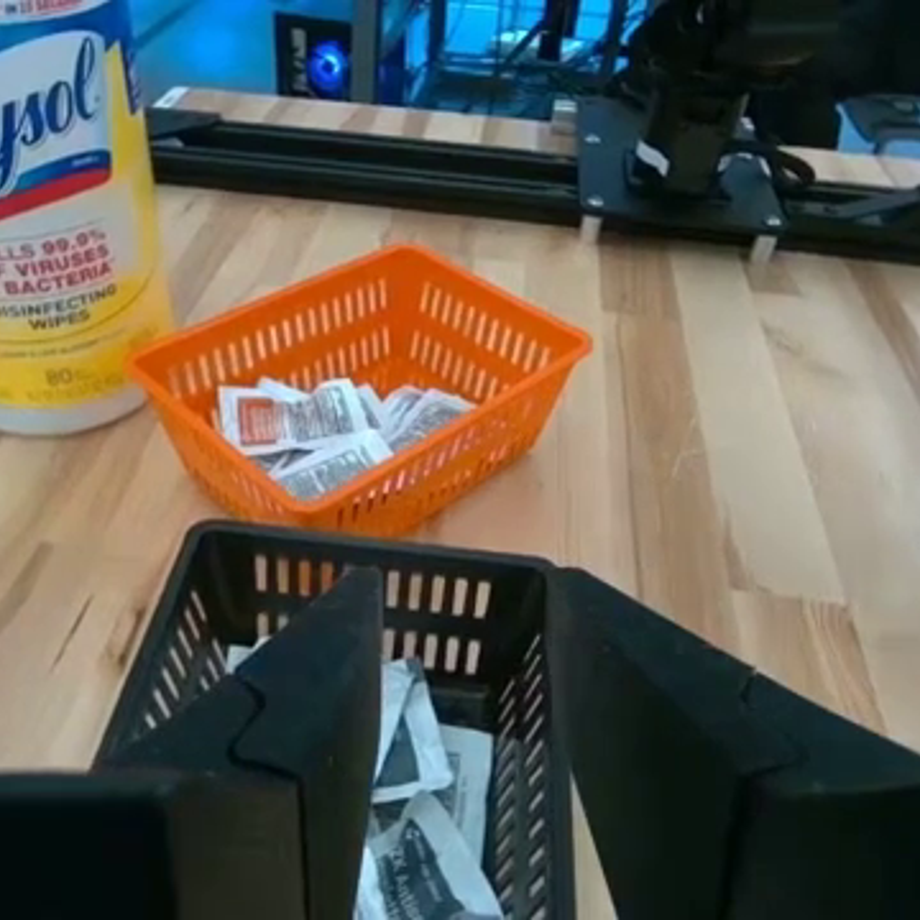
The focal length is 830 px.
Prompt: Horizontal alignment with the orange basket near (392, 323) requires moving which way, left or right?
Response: Left.

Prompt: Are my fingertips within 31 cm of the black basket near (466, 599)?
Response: yes

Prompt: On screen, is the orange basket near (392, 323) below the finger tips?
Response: No.

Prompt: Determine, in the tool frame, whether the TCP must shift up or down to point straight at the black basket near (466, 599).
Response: You'd move down.

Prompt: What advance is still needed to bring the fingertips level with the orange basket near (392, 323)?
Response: 31.2 cm along the approach axis.

